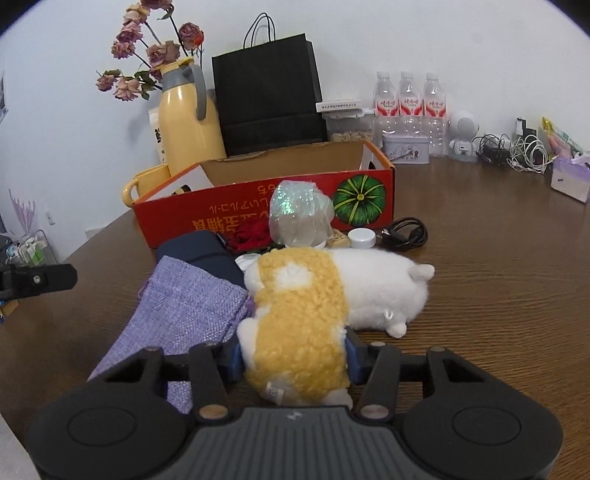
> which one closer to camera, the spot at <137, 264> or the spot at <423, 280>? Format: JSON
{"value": "spot at <423, 280>"}
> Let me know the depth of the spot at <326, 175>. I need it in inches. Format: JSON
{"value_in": 10.7}
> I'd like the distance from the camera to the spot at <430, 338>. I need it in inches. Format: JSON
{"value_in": 6.5}
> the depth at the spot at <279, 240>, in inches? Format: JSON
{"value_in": 10.5}
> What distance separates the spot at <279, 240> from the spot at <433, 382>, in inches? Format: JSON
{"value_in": 8.5}
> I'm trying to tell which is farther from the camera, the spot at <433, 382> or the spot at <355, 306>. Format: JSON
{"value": "spot at <355, 306>"}
